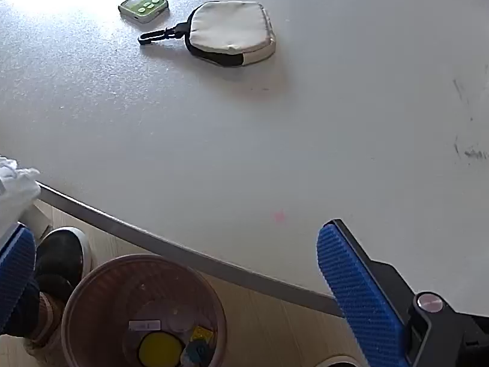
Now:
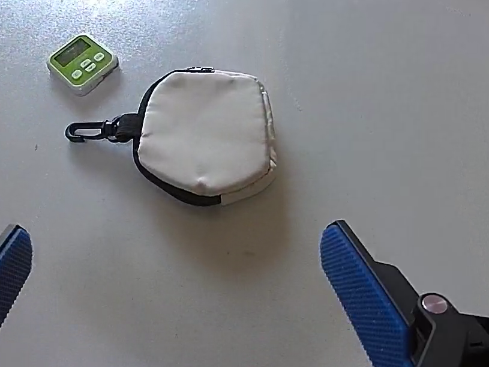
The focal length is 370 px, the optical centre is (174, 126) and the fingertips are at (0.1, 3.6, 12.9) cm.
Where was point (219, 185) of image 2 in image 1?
[241, 48]
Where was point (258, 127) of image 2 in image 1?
[261, 22]
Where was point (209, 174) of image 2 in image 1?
[235, 43]
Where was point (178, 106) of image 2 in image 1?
[212, 16]
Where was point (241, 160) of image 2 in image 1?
[253, 37]
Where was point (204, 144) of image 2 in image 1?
[231, 32]
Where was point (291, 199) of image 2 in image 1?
[288, 63]
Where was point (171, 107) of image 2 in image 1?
[208, 17]
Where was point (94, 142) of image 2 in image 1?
[158, 42]
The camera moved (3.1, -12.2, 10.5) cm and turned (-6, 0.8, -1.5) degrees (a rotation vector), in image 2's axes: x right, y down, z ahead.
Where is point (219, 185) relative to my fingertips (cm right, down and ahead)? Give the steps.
In image 1: (241, 48)
Lens distortion: small
With the camera's turn undone = (241, 48) rotated by (6, -0.8, 1.5) degrees = (240, 9)
Parallax in y = 9 - 185 = -176 px
Pixels from centre = 9 - 126 = -117 px
Depth = (focal length * move down - pixels from centre * move ahead) / parallax = (370 * (-12.2) - (-117) * 10.5) / (-176) = (-4514 - (-1228.5)) / (-176) = -3285.5 / (-176) = 18.7 cm
Right of the camera = (x - centre x) * depth / focal length = (219 - 174) * 18.7 / 370 = 2.3 cm
Down from the camera = (y - centre y) * depth / focal length = (185 - 126) * 18.7 / 370 = 3.0 cm
Offset = (right, down, depth) - fingertips = (2.3, 3.0, 18.7) - (0.1, 3.6, 12.9) = (2.2, -0.6, 5.8) cm
Is that point where the fingertips would close? no
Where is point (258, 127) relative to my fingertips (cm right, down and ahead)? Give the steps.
In image 1: (261, 22)
Lens distortion: small
With the camera's turn undone = (261, 22) rotated by (6, -0.8, 1.5) degrees = (262, -18)
Parallax in y = -18 - 127 = -145 px
Pixels from centre = -18 - 126 = -144 px
Depth = (focal length * move down - pixels from centre * move ahead) / parallax = (370 * (-12.2) - (-144) * 10.5) / (-145) = (-4514 - (-1512)) / (-145) = -3002 / (-145) = 20.7 cm
Right of the camera = (x - centre x) * depth / focal length = (258 - 174) * 20.7 / 370 = 4.7 cm
Down from the camera = (y - centre y) * depth / focal length = (127 - 126) * 20.7 / 370 = 0.1 cm
Offset = (right, down, depth) - fingertips = (4.7, 0.1, 20.7) - (0.1, 3.6, 12.9) = (4.6, -3.5, 7.8) cm
Is that point where the fingertips would close? no
